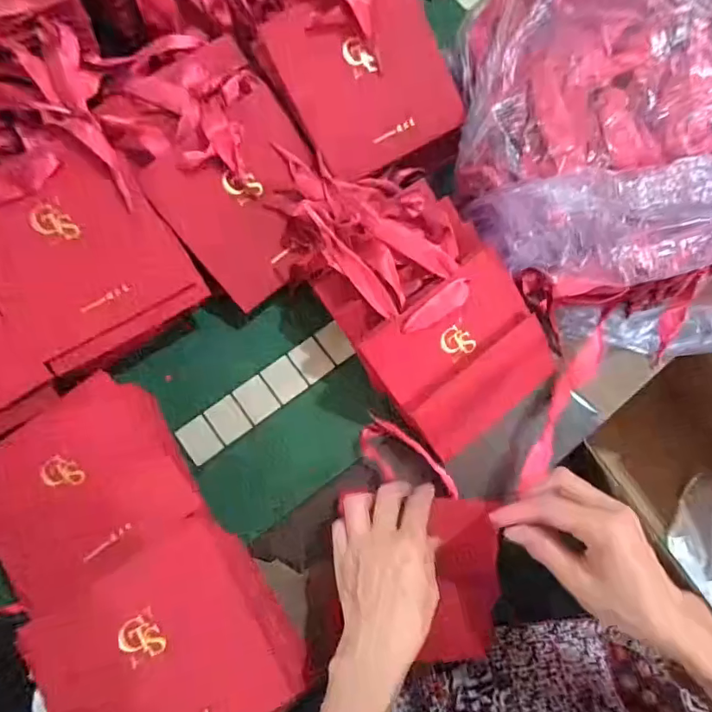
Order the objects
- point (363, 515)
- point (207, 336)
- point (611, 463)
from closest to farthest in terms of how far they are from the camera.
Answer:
point (363, 515) < point (207, 336) < point (611, 463)

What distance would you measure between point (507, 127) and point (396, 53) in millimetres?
125

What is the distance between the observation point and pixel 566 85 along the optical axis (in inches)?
16.29

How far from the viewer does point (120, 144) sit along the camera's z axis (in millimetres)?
459

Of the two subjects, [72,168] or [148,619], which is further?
[72,168]

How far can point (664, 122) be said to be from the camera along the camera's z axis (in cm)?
40.0

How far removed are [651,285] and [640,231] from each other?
0.346 ft

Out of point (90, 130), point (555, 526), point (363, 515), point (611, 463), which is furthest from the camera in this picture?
point (611, 463)

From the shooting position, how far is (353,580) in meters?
0.36

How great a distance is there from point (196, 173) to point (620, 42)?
36.4 centimetres

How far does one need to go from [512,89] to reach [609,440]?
944 millimetres

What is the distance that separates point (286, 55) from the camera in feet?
1.53

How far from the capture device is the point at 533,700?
422mm

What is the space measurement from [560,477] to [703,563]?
2.321ft

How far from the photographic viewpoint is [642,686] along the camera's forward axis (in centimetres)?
41.8

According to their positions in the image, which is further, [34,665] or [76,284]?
[76,284]

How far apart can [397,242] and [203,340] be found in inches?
8.06

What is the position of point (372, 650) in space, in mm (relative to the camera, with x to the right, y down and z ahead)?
(12, 200, 330)

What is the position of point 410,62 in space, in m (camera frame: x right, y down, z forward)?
(0.052, -0.259, 0.477)

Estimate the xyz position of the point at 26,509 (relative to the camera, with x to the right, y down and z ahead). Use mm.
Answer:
(-245, 118, 406)

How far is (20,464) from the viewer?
1.380 feet

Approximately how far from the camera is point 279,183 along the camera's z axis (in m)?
0.48

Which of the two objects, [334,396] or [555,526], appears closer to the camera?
[555,526]
